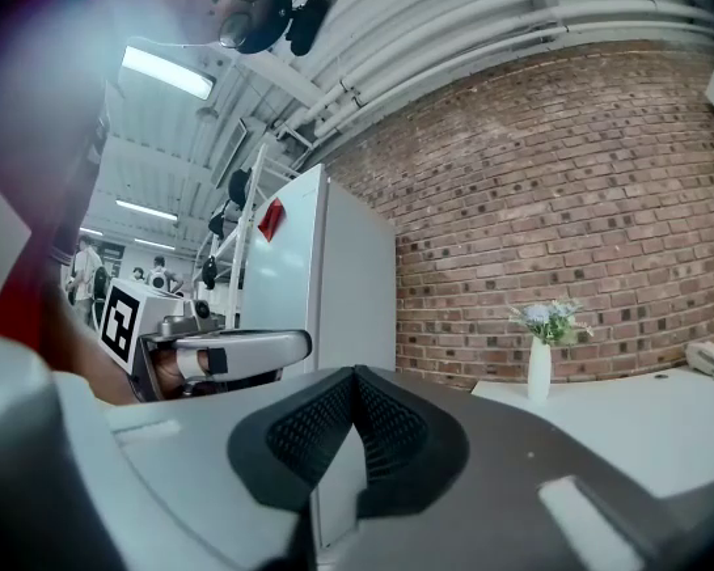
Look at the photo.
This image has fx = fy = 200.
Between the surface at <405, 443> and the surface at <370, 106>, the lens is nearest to the surface at <405, 443>.
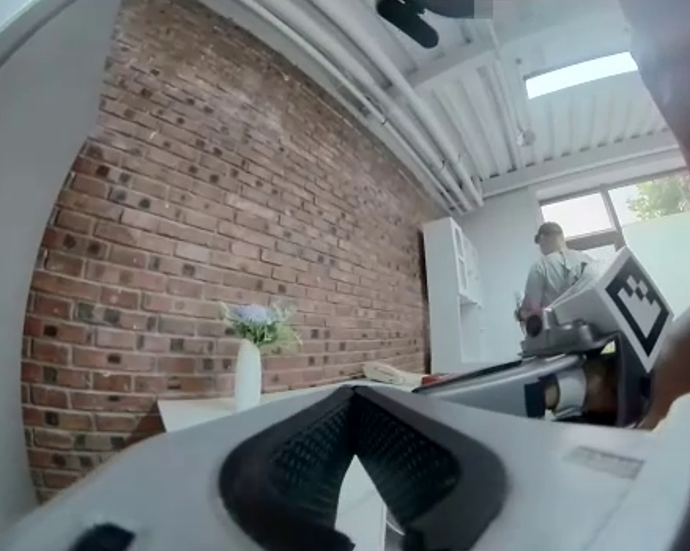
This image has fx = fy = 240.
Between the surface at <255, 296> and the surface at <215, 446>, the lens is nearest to the surface at <215, 446>.
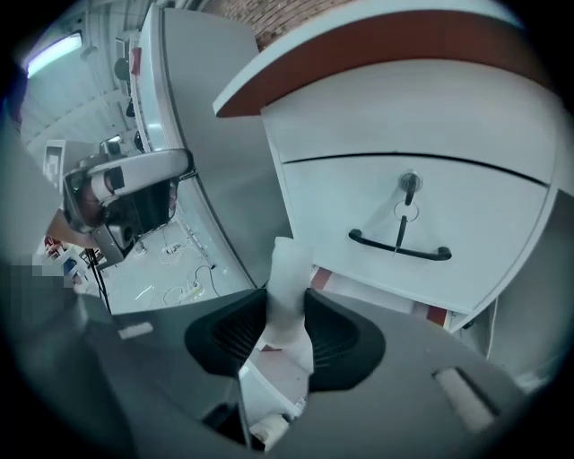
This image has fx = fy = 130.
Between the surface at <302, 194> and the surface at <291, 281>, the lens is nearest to the surface at <291, 281>.
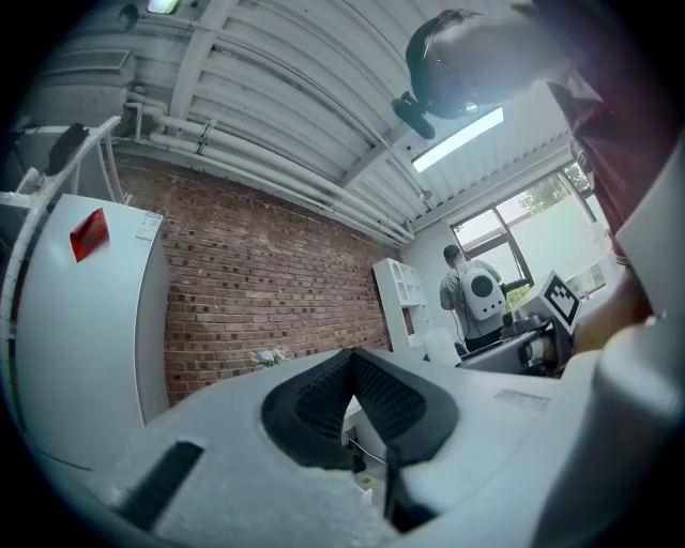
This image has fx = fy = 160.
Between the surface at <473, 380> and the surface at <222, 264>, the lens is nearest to the surface at <473, 380>.
